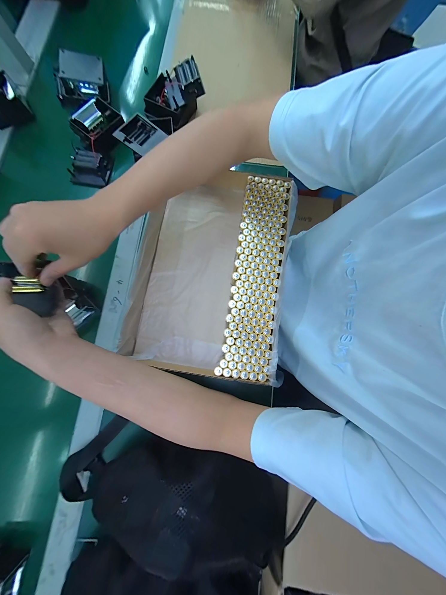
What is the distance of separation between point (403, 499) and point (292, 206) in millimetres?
384

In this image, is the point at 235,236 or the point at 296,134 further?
the point at 235,236

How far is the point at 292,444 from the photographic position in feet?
0.687

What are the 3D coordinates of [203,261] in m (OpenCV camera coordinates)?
(-0.039, -0.073, 0.385)

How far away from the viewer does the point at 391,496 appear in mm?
155

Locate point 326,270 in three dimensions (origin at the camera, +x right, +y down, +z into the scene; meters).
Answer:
(0.172, -0.046, 0.315)

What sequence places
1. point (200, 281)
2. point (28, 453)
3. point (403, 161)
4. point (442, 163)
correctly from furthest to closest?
point (28, 453), point (200, 281), point (403, 161), point (442, 163)

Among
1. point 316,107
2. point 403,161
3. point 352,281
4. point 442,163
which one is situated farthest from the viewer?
point 352,281

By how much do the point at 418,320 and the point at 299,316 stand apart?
0.201m

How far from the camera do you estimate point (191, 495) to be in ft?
0.810

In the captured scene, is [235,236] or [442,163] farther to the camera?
[235,236]

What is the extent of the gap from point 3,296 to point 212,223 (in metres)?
0.332

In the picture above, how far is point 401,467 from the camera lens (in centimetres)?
15.8

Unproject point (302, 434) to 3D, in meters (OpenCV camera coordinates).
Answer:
(0.089, 0.154, 0.213)

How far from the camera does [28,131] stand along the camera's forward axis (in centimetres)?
47.2

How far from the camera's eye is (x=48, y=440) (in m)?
0.882

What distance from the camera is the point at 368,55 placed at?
611mm

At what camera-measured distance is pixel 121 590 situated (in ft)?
0.813

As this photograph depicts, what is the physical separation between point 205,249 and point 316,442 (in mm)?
346

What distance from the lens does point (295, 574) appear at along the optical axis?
0.899ft

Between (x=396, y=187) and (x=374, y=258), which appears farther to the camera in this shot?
(x=374, y=258)

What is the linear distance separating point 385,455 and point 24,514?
1132mm

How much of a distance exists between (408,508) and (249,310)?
9.66 inches
